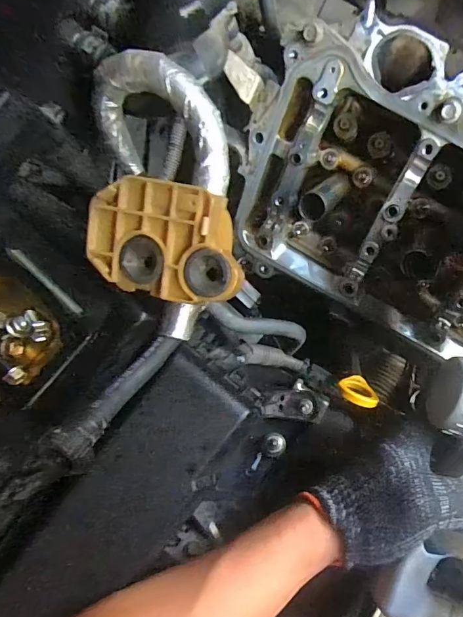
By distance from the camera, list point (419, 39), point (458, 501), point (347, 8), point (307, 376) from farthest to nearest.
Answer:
1. point (347, 8)
2. point (419, 39)
3. point (307, 376)
4. point (458, 501)

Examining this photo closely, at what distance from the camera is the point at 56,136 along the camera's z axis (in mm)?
313

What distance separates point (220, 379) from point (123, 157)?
6.41 inches

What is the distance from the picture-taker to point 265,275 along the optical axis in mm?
482

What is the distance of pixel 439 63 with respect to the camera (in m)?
0.411

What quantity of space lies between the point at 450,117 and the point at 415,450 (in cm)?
27.2

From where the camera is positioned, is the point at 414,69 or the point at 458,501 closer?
the point at 458,501

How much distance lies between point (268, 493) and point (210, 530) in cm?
6.0

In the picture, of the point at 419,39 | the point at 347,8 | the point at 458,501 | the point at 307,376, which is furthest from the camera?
the point at 347,8

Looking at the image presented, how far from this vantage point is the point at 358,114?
1.487 ft

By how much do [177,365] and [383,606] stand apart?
8.16 inches

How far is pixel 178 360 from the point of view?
0.861ft

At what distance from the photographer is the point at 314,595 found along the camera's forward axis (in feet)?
0.972

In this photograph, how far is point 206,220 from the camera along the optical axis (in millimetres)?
234

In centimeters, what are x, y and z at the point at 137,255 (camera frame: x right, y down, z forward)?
(-5.1, -2.8, 25.3)

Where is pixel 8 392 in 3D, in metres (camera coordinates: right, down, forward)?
(-0.131, 0.053, 0.264)

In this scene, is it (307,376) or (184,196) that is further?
(307,376)

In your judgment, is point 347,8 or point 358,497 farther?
point 347,8

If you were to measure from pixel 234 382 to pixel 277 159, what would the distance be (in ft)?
0.841

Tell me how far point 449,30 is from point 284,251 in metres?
0.308

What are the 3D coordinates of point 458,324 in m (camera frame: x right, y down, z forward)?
(0.255, 0.019, 0.438)

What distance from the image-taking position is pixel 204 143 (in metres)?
0.262

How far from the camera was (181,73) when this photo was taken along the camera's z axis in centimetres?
26.0
